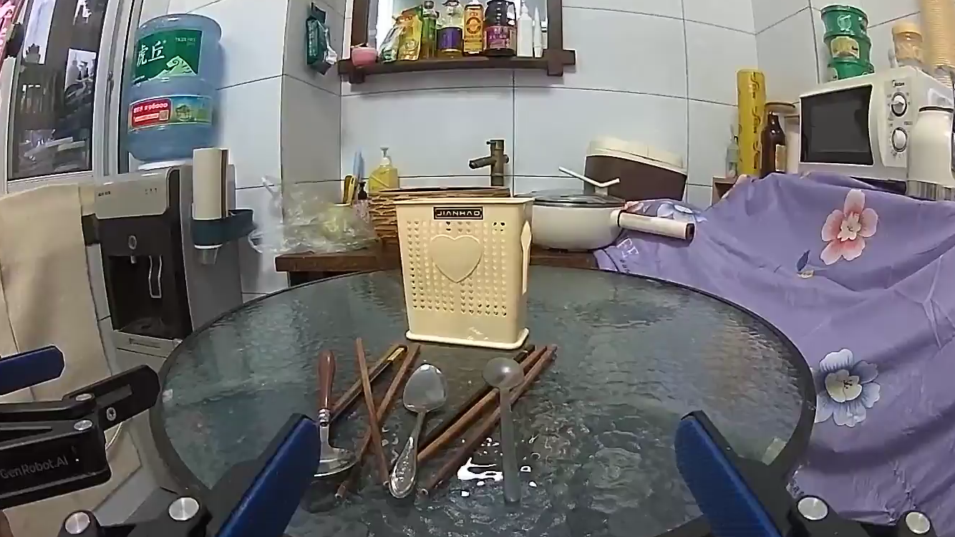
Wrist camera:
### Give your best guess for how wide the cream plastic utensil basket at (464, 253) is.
Probably around 13.6 cm.

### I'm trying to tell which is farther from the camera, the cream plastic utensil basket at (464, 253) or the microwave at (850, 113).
I'd go with the microwave.

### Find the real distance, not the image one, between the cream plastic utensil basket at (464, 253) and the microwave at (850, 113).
Roughly 97.0 cm.

